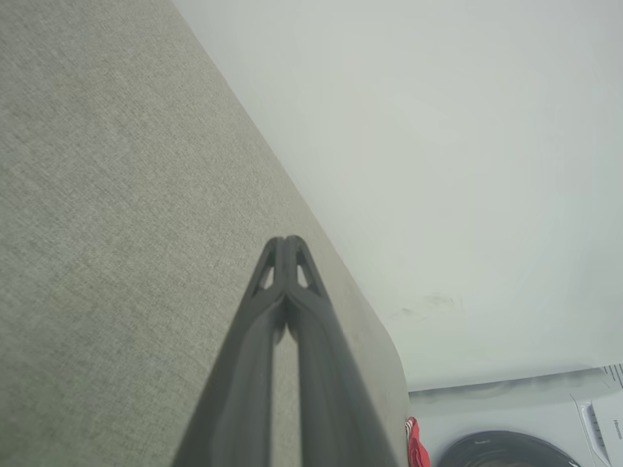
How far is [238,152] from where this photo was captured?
1.085 ft

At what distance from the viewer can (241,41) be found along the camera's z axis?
0.510 m

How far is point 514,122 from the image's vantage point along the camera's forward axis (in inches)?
23.05

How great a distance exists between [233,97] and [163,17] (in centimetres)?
11.1

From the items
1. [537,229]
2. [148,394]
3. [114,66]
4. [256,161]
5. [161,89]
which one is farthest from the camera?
[537,229]

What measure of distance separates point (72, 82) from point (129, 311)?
0.452 feet

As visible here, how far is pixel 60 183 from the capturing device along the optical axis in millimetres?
152

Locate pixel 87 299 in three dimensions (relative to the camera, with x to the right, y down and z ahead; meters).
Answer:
(-0.109, 0.032, 0.150)

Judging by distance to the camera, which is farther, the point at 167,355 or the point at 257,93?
the point at 257,93

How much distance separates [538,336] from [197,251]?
3.760 ft

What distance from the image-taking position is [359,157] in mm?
637

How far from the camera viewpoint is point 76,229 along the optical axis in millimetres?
154

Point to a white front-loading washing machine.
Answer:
(535, 421)

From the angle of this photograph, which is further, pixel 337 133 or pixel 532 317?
pixel 532 317

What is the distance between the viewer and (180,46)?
30.2cm

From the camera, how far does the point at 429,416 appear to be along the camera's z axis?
112.8 cm

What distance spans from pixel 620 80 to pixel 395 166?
0.407m

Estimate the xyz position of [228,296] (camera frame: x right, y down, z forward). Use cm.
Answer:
(-6.3, 4.7, 24.0)
